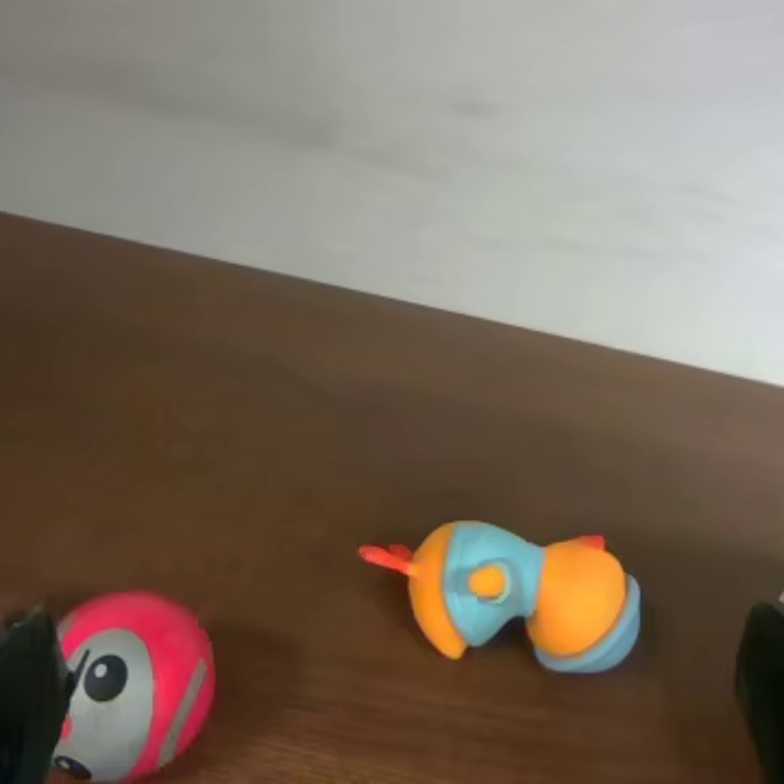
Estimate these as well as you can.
Query: Which way does the red ball slide in the picture if it's pulled toward the blue-and-orange duck toy, right or left?
Result: Right.
Query: To swap the places of the red ball and the blue-and-orange duck toy, which way in the image must the red ball move, right or left?
Result: Right.
